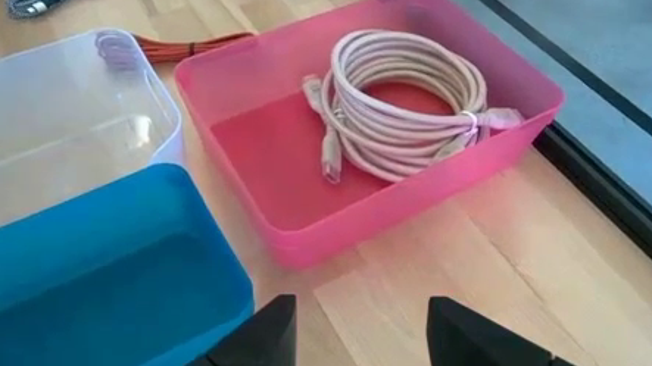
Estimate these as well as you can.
From what you can see on screen, is the blue bin near (47, 318) up or down from the pink bin near (256, 121)? Answer in JSON.
Answer:
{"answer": "down"}
To end up at the pink bin near (256, 121), should the blue bin near (47, 318) be nudged left or right? Answer in JSON.
Answer:
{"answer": "right"}
Say the robot moves its gripper 0.2 m forward in the direction it's pointing. Would the fingertips end up short of where they'd be level with the pink bin near (256, 121)? Answer in JSON.
Answer:
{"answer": true}
